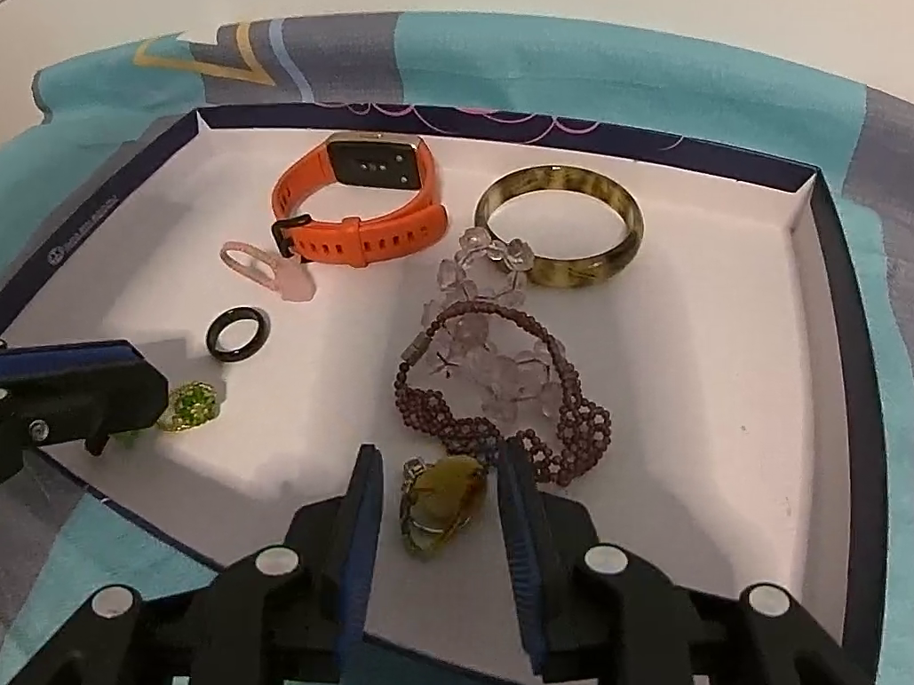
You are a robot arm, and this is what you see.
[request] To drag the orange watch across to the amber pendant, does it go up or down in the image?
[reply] down
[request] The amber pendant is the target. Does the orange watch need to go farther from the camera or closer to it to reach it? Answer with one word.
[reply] closer
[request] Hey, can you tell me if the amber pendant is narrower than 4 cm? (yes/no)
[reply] Yes
